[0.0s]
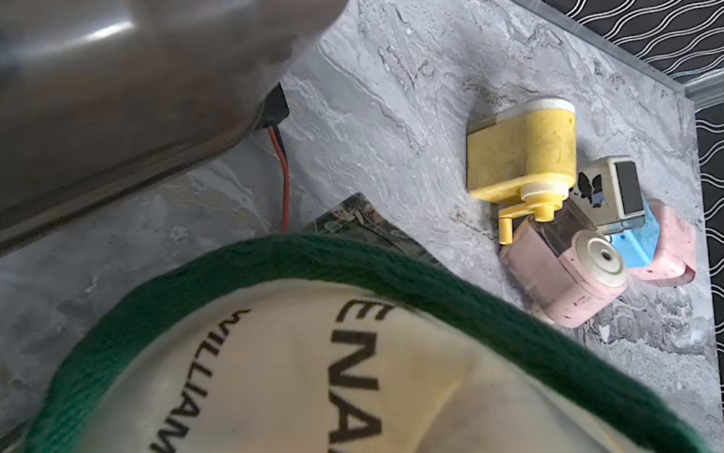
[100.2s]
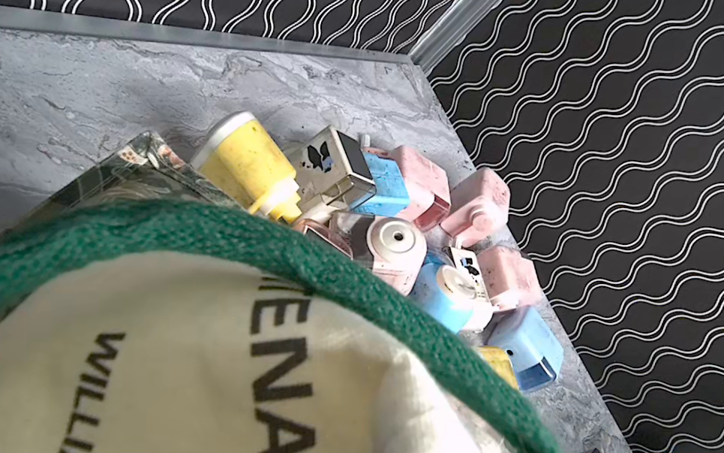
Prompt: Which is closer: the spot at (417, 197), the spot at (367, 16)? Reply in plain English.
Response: The nearer one is the spot at (417, 197).

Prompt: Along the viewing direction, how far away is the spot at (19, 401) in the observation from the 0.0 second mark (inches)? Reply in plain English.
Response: Maybe 9.2 in.

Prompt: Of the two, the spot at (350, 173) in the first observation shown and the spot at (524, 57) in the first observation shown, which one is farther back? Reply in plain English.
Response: The spot at (524, 57) in the first observation shown is farther.

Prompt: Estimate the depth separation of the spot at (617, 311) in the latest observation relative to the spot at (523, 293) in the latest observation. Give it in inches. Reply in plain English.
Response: Estimated 4.7 in.

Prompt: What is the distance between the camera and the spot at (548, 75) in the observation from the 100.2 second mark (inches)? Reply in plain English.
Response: Roughly 30.7 in from the viewpoint.

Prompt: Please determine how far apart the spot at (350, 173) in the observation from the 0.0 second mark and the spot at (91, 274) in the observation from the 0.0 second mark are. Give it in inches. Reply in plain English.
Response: It comes to 6.7 in.

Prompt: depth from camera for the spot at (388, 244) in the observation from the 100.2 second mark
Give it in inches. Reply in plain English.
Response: Roughly 18.0 in from the viewpoint.

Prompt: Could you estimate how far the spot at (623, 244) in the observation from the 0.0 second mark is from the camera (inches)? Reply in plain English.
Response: 17.6 in, roughly.

